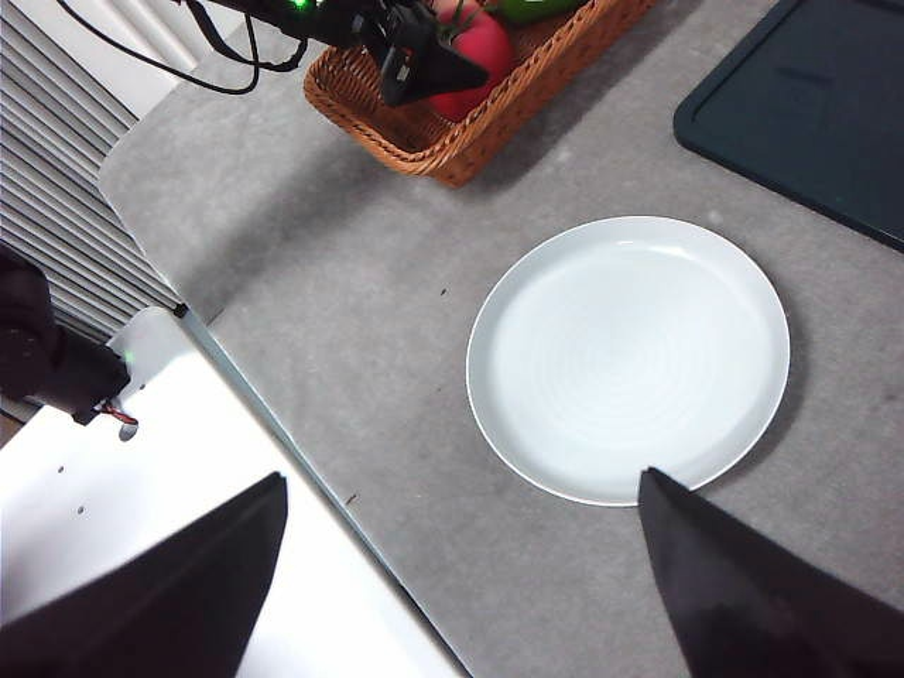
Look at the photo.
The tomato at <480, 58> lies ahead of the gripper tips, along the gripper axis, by 390 millimetres.
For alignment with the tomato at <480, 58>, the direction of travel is right.
